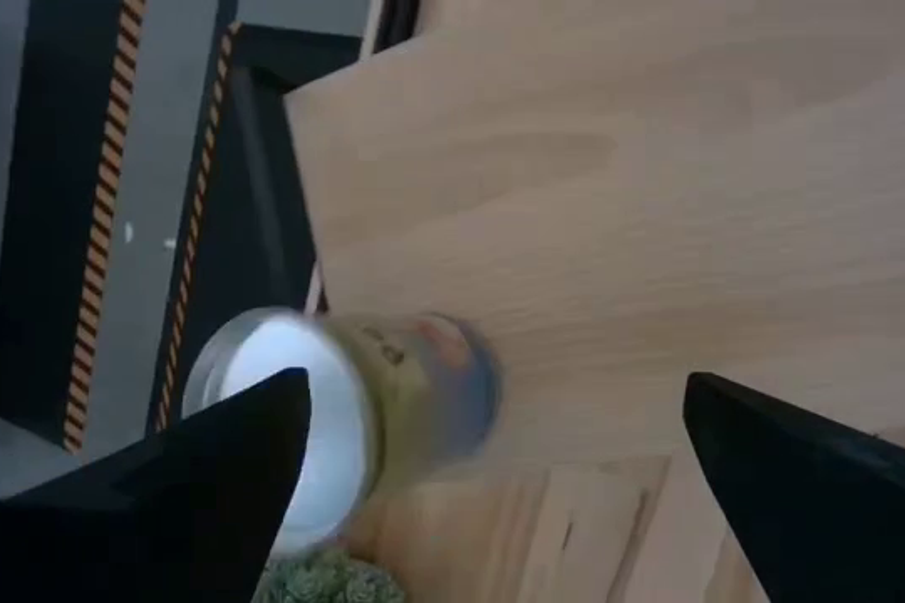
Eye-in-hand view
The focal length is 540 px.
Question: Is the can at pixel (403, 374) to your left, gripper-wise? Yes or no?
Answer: Yes.

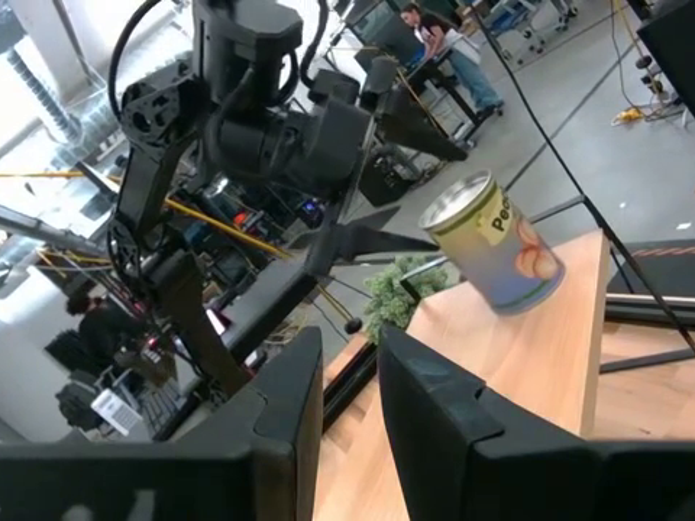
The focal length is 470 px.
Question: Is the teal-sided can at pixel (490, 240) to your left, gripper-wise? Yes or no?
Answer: No.

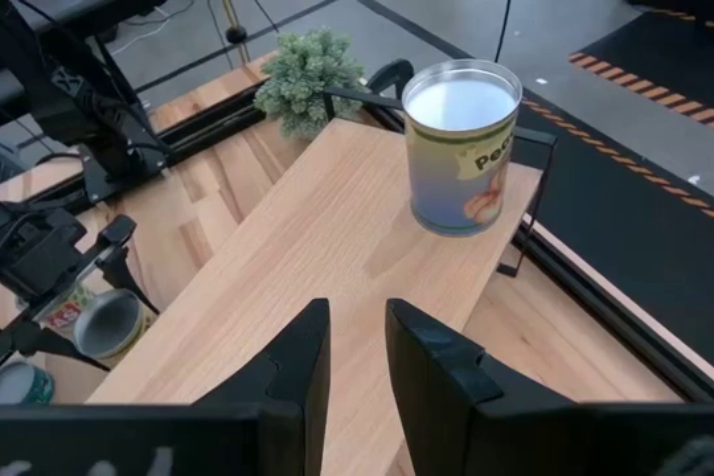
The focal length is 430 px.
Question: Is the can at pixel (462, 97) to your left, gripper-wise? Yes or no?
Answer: No.

